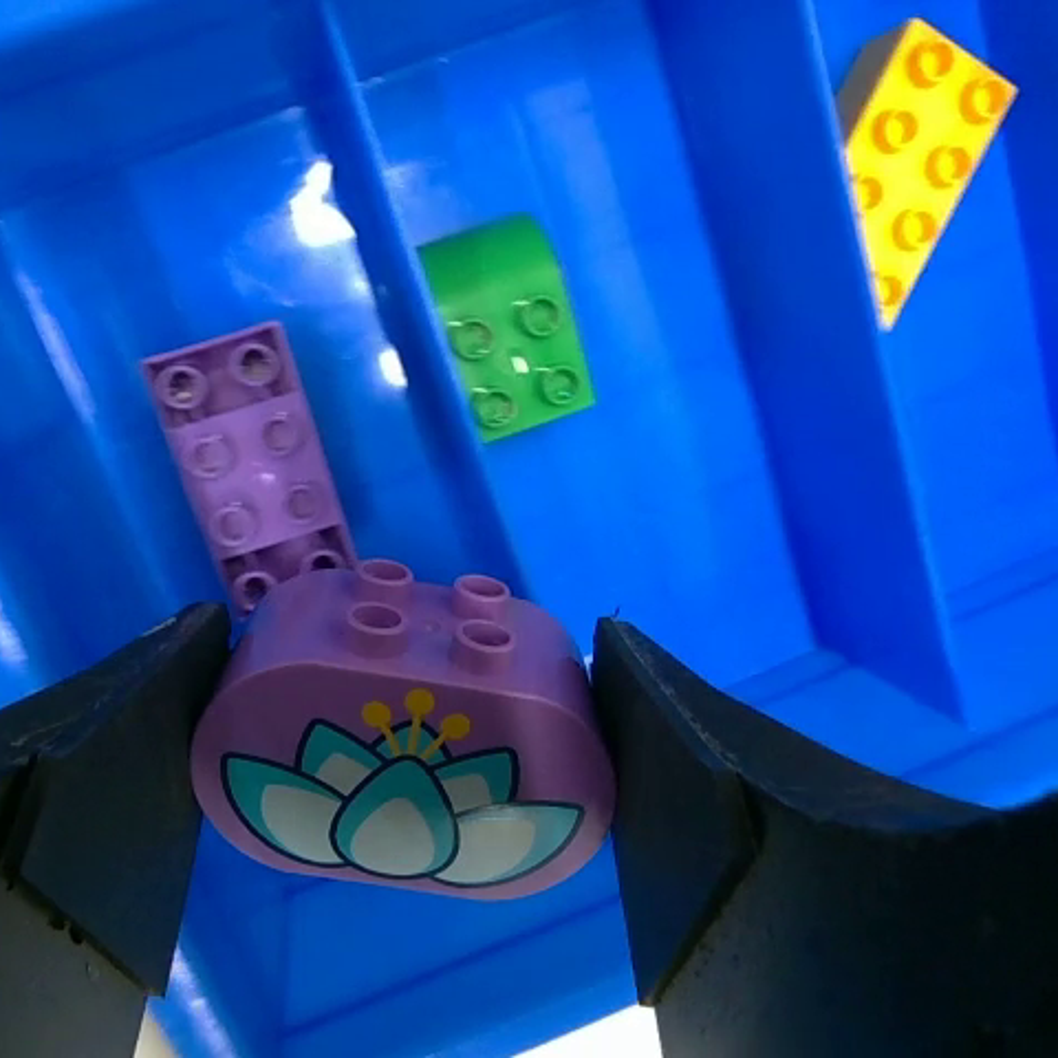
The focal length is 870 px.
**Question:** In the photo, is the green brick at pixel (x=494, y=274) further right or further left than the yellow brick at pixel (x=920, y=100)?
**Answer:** left

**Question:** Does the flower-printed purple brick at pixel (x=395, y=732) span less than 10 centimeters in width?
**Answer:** yes

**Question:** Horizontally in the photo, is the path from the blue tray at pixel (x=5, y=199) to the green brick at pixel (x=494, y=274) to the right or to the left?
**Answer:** right

